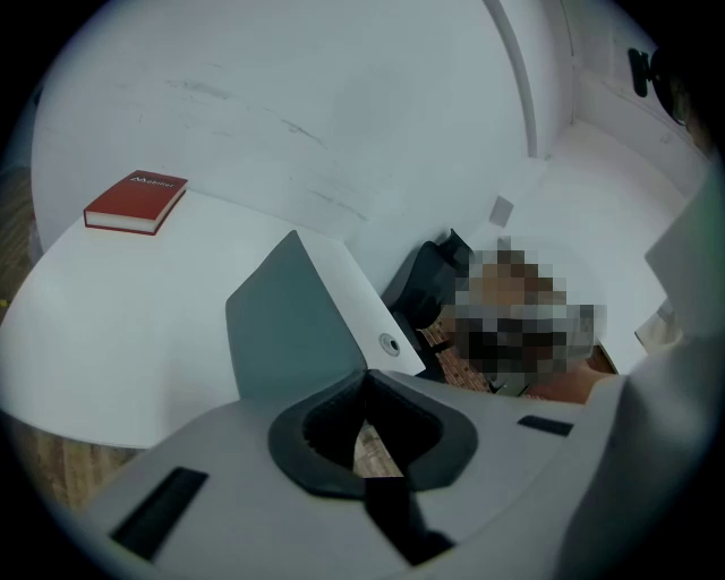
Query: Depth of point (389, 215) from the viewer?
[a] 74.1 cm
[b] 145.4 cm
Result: a
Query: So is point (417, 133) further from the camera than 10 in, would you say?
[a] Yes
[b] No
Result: a
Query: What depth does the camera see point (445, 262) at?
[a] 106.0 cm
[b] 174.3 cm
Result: a
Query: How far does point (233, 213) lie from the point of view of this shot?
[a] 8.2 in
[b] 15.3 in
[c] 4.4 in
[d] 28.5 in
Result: b
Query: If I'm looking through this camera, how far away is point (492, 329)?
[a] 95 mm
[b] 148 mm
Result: b
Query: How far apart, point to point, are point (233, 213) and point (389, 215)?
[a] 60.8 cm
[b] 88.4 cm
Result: a
